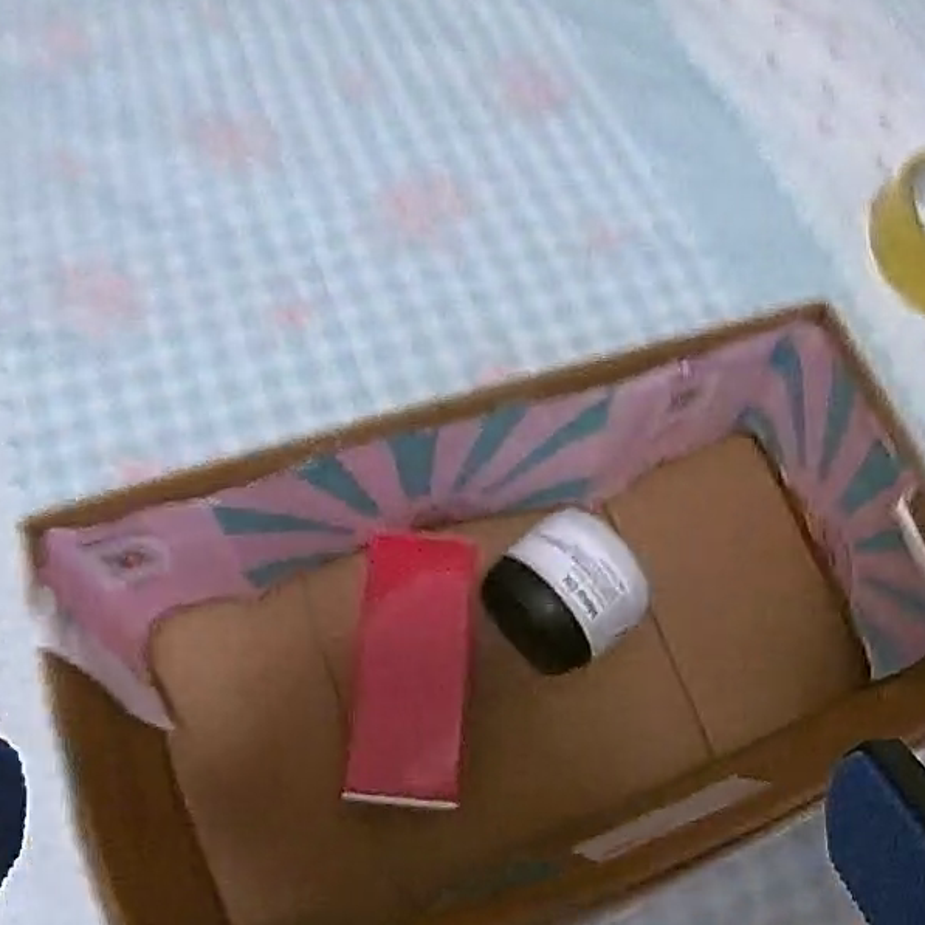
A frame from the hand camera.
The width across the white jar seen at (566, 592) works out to 5.5 cm.
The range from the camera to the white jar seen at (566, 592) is 33.0 cm.
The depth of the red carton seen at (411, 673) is 32.9 cm.
